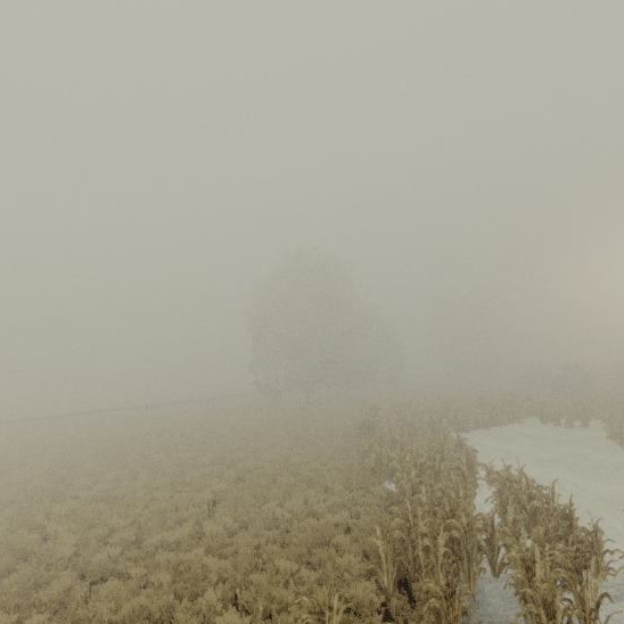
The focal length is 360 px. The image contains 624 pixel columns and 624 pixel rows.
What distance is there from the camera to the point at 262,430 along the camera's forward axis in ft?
84.1

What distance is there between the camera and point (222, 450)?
21138mm

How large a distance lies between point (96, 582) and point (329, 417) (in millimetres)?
23375

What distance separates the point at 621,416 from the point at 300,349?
25513 millimetres

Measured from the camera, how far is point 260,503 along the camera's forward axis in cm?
1284

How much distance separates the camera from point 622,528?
466 inches

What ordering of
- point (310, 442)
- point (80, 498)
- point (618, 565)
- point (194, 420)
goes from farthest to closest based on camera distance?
1. point (194, 420)
2. point (310, 442)
3. point (80, 498)
4. point (618, 565)

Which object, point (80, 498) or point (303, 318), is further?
point (303, 318)

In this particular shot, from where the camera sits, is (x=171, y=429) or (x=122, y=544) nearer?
(x=122, y=544)

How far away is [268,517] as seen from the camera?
11253 mm

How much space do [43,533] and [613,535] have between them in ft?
56.7

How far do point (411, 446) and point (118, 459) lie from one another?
15.2m

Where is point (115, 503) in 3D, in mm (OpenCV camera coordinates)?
(-7108, 6954, 13292)

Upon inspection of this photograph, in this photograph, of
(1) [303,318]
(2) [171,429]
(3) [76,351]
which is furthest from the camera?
(3) [76,351]

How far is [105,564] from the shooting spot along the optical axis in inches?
360

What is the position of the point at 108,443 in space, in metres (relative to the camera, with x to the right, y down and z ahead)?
(-13.20, 8.57, 23.72)

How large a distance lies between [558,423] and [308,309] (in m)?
23.5

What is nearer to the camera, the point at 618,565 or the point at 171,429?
the point at 618,565

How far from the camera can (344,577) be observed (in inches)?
328
